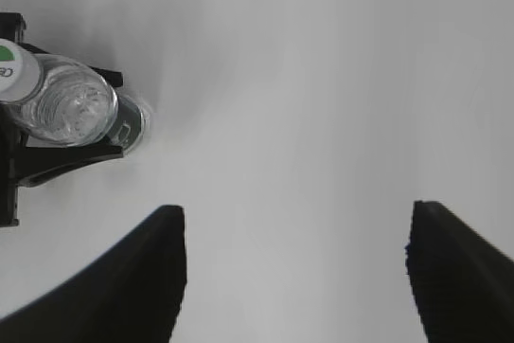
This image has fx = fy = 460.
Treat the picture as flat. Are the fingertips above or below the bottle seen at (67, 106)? below
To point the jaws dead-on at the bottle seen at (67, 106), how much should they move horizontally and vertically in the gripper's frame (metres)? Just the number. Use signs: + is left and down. (0.149, 0.033)
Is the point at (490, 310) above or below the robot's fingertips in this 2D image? below
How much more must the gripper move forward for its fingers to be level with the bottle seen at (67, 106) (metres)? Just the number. 0.192
